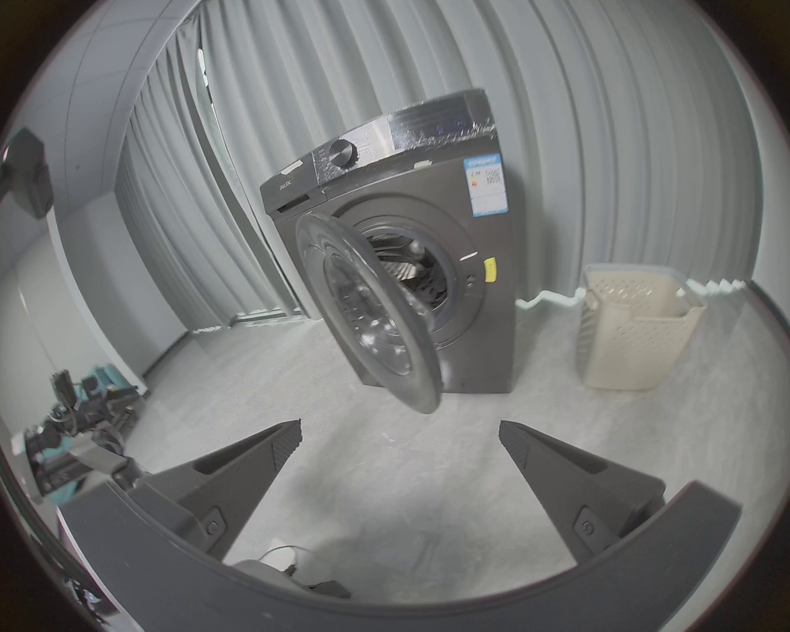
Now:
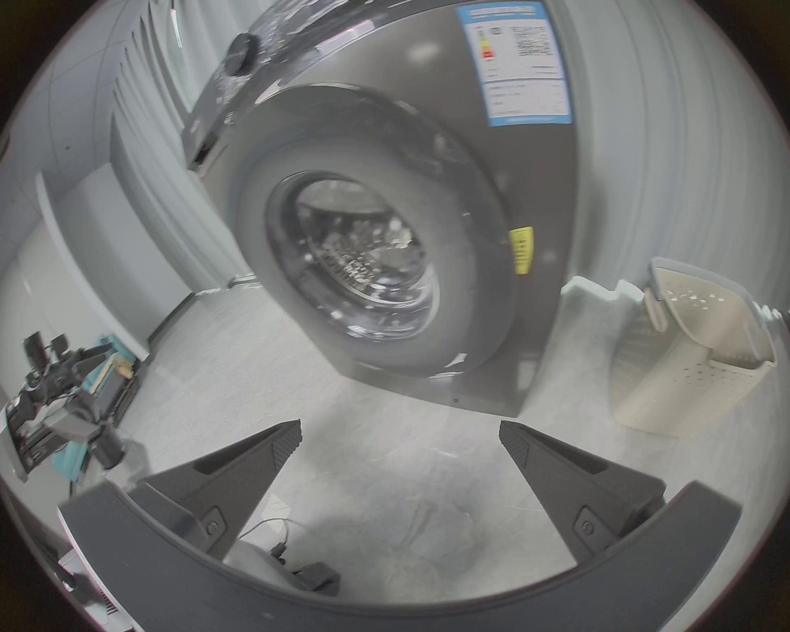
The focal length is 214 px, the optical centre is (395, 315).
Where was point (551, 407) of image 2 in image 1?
[534, 384]
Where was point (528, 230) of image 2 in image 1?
[493, 259]
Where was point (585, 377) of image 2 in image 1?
[557, 361]
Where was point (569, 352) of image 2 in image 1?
[542, 346]
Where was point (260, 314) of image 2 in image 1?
[271, 347]
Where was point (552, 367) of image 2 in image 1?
[530, 357]
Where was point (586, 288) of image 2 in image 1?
[551, 299]
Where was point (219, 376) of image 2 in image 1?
[236, 402]
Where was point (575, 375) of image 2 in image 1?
[549, 360]
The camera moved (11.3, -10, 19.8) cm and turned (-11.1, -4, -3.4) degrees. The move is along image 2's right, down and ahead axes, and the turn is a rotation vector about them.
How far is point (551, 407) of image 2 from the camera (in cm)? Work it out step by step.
In image 1: (534, 384)
Lens distortion: too large to triangulate
Estimated depth ≈ 46.9 cm
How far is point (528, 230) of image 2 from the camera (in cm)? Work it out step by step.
In image 1: (493, 259)
Lens distortion: too large to triangulate
Estimated depth ≈ 17.9 cm
